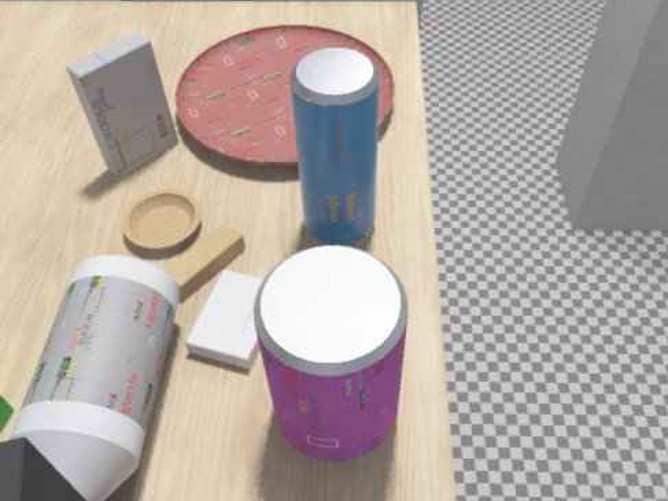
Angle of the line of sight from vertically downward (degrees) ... 39
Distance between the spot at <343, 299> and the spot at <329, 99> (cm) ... 12.4
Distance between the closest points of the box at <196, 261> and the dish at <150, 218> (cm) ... 1.3
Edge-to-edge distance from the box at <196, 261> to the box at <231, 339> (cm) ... 1.0
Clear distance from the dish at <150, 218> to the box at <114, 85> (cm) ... 3.8
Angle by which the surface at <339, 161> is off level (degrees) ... 90
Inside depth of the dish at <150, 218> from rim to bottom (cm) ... 0.8
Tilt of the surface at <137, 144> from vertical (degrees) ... 0
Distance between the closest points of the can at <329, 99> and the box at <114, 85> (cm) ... 13.3
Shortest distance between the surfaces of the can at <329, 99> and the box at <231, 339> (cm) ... 4.9
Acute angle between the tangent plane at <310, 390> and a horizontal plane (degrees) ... 90
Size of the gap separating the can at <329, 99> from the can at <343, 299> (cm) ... 8.3
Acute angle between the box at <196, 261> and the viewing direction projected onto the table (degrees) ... 43
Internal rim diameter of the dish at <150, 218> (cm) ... 4.8
